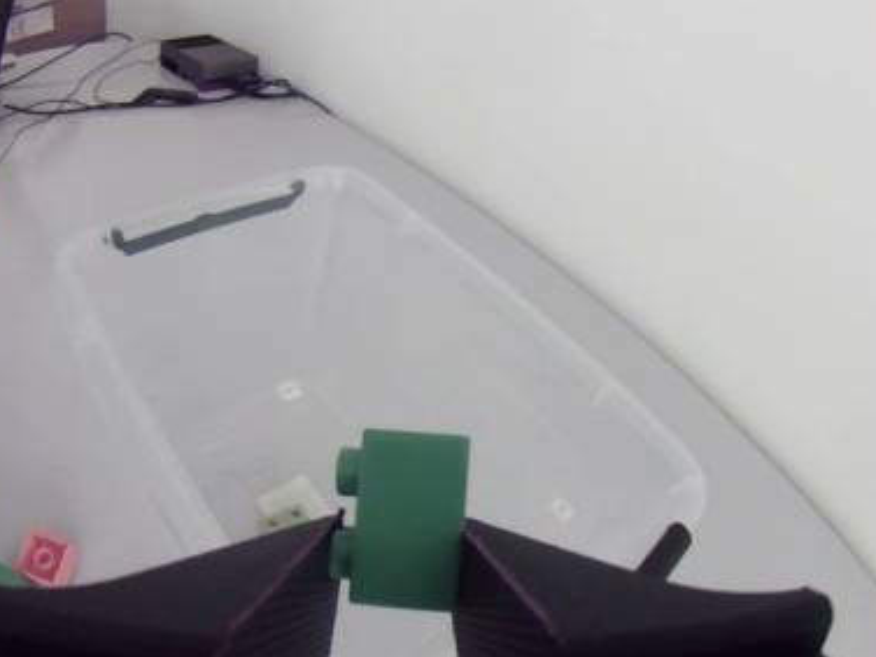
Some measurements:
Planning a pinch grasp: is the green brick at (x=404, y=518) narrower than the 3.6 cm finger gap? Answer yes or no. yes
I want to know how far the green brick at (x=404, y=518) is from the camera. Maybe 9.7 cm.
